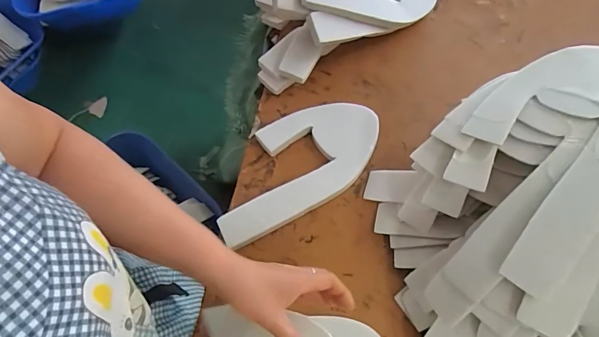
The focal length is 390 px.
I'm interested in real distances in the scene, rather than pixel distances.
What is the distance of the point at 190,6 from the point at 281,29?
3.739 feet

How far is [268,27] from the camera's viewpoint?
87.0 centimetres

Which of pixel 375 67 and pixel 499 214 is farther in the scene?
pixel 375 67

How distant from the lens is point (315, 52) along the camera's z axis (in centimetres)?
70.3

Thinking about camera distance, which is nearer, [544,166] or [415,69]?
[544,166]

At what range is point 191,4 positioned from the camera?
5.919 ft

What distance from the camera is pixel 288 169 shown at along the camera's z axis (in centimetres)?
68.5

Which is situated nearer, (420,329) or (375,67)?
(420,329)

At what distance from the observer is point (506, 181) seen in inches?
20.38

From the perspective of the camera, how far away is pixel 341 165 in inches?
26.24

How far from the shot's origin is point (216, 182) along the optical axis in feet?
4.70

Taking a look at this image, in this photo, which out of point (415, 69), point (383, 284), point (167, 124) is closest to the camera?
point (383, 284)

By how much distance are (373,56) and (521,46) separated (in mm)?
293

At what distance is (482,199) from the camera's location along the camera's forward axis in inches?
21.14

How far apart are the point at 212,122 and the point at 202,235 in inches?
48.29

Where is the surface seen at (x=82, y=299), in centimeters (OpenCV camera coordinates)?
(-12.3, 7.4, 22.2)

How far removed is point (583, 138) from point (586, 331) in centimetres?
22.6

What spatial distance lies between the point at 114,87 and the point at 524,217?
1530 millimetres

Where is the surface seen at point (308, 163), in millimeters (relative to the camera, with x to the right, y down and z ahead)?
(16, -9, 688)

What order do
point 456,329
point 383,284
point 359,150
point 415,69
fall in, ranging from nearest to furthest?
1. point 456,329
2. point 383,284
3. point 359,150
4. point 415,69

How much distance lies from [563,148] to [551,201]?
0.07 metres

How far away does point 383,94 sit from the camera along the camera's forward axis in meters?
0.75

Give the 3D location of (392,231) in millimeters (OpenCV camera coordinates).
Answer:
(145, 97, 607)
